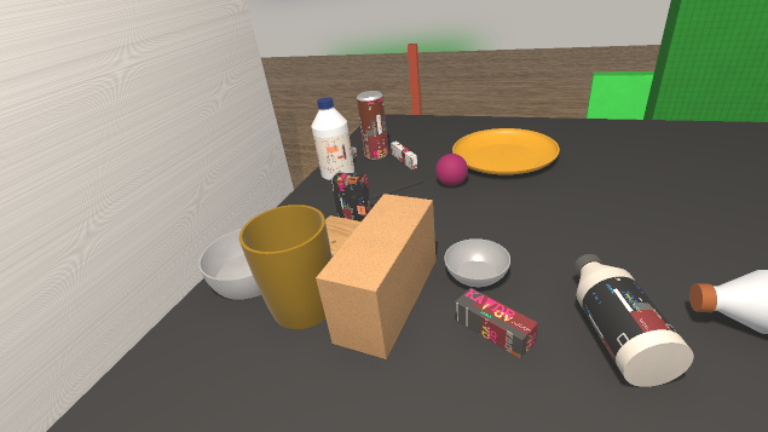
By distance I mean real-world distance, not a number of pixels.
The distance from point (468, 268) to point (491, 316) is 0.121 meters.
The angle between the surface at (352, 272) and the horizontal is 0°.
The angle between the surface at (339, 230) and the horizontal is 0°.
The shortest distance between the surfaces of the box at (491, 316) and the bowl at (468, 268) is 0.017 meters.
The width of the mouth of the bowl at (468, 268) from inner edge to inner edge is 0.082 meters.
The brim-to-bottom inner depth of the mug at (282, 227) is 0.123 meters.
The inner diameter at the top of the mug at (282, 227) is 0.092 meters.
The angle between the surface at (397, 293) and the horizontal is 90°.
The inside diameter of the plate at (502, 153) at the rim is 0.196 meters.
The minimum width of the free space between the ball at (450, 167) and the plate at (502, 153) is 0.013 meters.
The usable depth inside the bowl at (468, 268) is 0.026 meters.
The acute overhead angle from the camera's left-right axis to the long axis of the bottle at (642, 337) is 88°.
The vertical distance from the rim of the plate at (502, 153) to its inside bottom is 0.020 meters.
